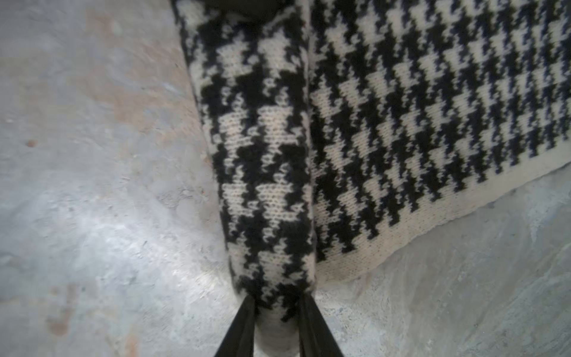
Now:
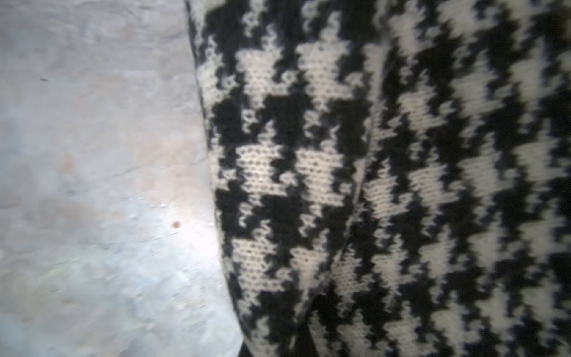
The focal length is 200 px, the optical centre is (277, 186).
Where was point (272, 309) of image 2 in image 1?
moved
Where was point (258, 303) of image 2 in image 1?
moved
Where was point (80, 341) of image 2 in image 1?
out of view
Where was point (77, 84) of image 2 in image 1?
out of view
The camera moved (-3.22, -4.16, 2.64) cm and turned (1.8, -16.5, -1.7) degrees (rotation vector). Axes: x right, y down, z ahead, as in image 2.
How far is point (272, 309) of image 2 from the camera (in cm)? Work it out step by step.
Same point in image 1: it moved, so can't triangulate
Depth by eye ≈ 7.1 cm
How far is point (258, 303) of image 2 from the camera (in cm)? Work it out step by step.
Same point in image 1: it moved, so can't triangulate
Depth by eye ≈ 7.1 cm
